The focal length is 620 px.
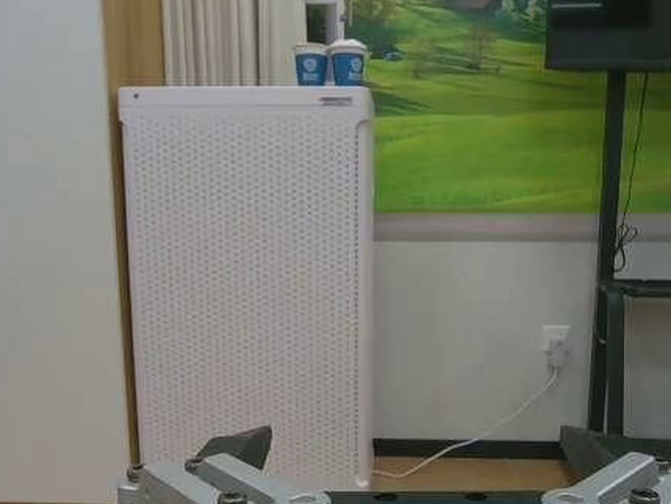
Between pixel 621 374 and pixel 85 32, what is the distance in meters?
1.540

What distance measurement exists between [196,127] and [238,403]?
0.641m

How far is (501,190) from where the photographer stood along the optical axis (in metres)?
1.839

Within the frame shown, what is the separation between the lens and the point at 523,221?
1839mm

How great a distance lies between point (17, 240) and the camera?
4.861 ft

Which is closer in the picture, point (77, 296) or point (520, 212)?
point (77, 296)

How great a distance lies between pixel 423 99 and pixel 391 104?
93 millimetres

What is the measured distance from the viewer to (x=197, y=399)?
58.36 inches

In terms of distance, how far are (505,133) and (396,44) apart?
1.355 ft

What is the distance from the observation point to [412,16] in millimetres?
1826

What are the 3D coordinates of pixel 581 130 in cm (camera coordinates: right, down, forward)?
(72.6, -35.8, 179.6)

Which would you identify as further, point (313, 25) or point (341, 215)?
point (313, 25)

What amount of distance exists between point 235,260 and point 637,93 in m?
1.255

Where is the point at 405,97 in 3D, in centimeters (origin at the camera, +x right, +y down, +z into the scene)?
(21.0, -45.2, 184.7)

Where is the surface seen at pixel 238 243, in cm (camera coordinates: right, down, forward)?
(-21.9, -1.7, 143.6)

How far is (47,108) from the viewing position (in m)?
1.445

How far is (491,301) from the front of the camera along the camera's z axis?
6.144ft

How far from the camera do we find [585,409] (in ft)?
6.129

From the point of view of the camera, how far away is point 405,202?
1875mm

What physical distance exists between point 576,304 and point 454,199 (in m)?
0.498

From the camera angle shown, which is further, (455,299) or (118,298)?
(455,299)
